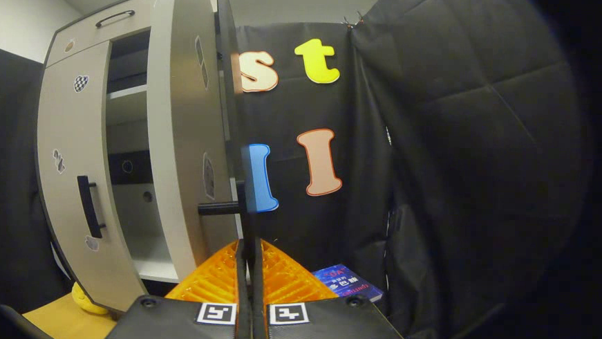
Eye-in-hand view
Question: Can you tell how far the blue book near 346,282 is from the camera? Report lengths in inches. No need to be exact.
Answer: Roughly 23 in.

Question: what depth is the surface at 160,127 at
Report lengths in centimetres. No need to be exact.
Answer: Roughly 11 cm from the viewpoint.

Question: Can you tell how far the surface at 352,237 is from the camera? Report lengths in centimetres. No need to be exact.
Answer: It's roughly 94 cm from the lens.

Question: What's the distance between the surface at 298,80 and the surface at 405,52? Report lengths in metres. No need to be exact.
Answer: About 0.46 m, straight-line.

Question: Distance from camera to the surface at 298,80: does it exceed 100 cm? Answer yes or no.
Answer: No

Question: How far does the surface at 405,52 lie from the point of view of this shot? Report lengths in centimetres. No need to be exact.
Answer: Around 65 cm.

